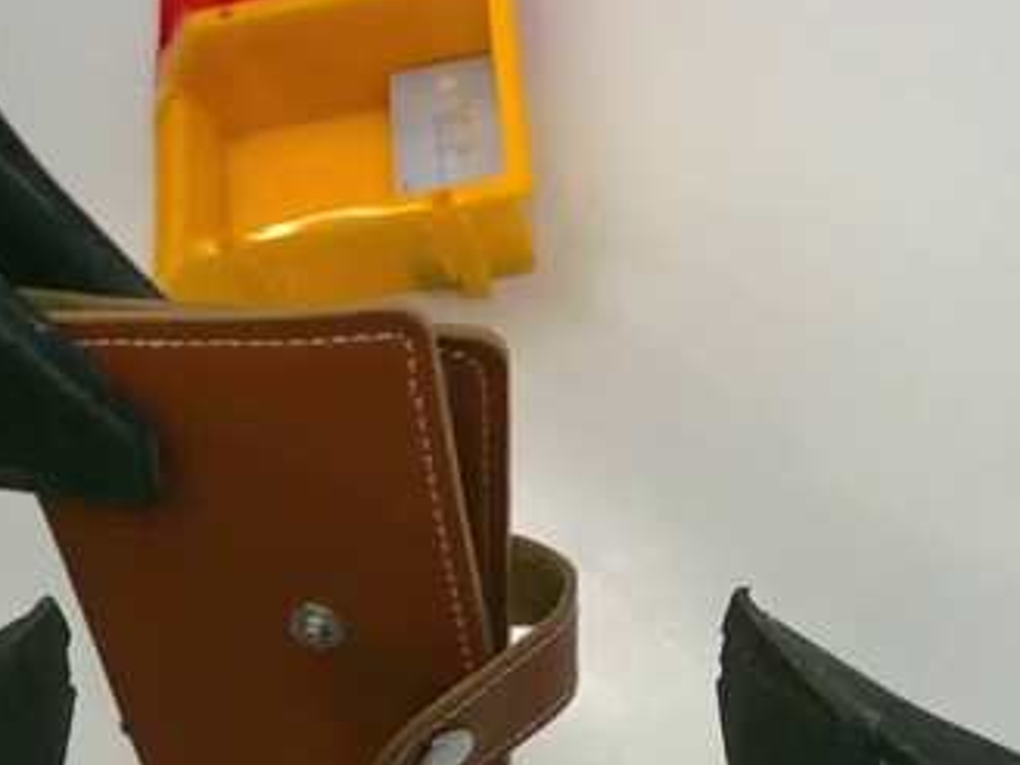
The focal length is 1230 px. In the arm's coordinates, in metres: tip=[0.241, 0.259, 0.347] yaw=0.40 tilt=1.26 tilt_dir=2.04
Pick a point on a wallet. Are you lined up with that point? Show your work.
Wallet: at (331, 642)
Going straight down, the gripper lands at: (456, 703)
Offset right in the image: about -0.019 m
Offset up in the image: about 0.010 m
Image right, in the arm's axes = (cos(yaw), sin(yaw)) = (cos(0.40), sin(0.40)) = (0.921, 0.389)
Image up, in the arm's axes = (-sin(yaw), cos(yaw)) = (-0.389, 0.921)
Move = offset right * image right + offset up * image up = -0.019 * (0.921, 0.389) + 0.010 * (-0.389, 0.921) = (-0.021, 0.002) m
Goal = tip + move = (0.241, 0.259) + (-0.021, 0.002) = (0.220, 0.261) m
Distance to move = sqrt((-0.021)^2 + 0.002^2) = 0.021 m
Lined up (within 0.02 m)? 0.021 >= 0.02, so no
